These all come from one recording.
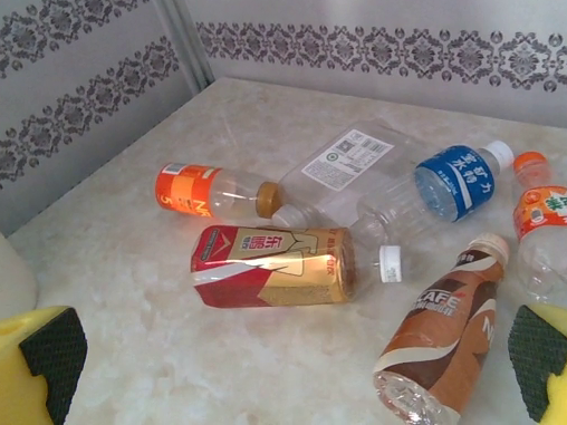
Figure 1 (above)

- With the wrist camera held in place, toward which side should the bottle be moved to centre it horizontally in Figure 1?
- left
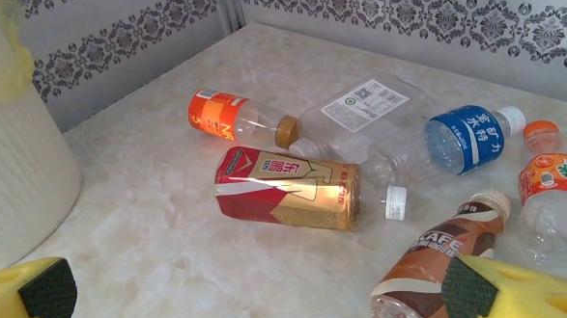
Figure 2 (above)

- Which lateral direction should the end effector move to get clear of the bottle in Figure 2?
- left
